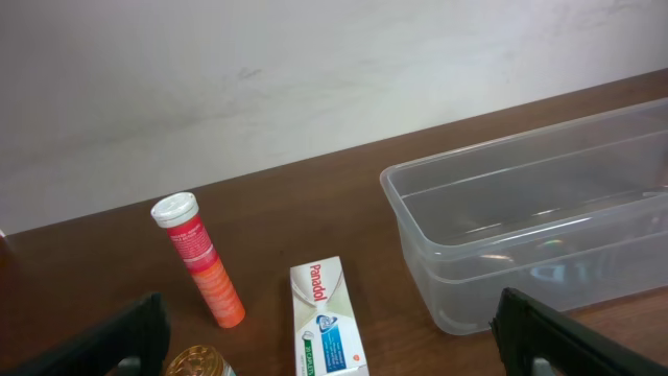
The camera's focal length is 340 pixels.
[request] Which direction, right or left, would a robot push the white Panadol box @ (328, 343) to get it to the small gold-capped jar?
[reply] left
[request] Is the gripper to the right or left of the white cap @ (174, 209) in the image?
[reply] right
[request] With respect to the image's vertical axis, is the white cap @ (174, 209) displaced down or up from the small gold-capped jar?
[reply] up
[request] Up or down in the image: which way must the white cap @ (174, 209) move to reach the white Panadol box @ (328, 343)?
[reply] down
